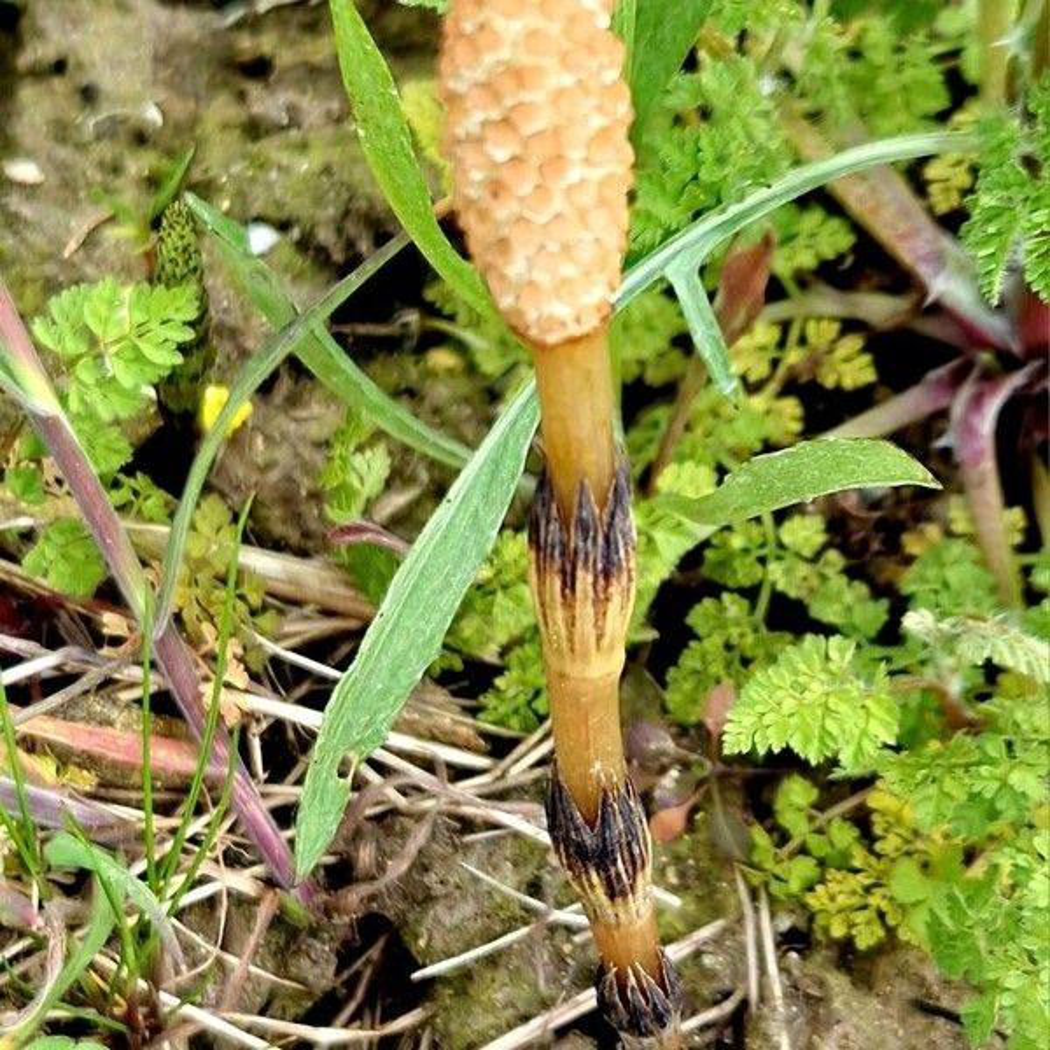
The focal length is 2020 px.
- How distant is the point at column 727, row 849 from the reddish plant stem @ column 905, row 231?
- I get 10.1 centimetres.
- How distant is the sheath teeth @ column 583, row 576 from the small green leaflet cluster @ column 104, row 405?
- I get 9.1 centimetres.
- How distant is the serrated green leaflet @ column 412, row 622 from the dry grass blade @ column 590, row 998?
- I get 7.6 centimetres.
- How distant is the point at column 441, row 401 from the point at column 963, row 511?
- I get 8.6 centimetres.
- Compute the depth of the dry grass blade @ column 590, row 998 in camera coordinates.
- 29.3 centimetres or so.
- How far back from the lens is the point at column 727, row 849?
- 30.6 centimetres from the camera.
